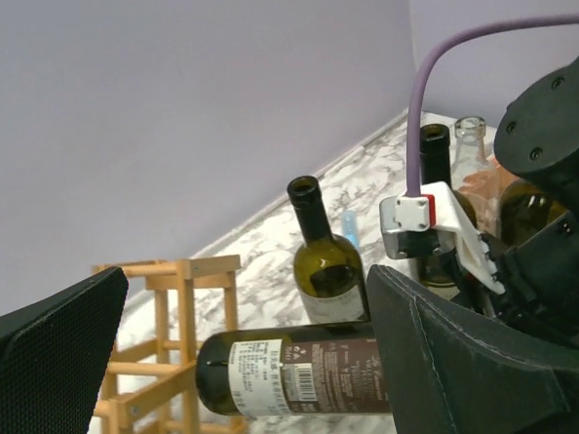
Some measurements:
**Question:** Does the part of the wooden wine rack at (183, 275) lie within pixel columns 0 to width / 2?
**Answer:** yes

**Question:** Measured horizontally, which side edge of the photo is a longer distance from the wooden wine rack at (183, 275): left or right?
**Answer:** right

**Question:** Could the gripper sweep through the whole right half of the photo and hit the wine bottle at (436, 163)?
**Answer:** yes

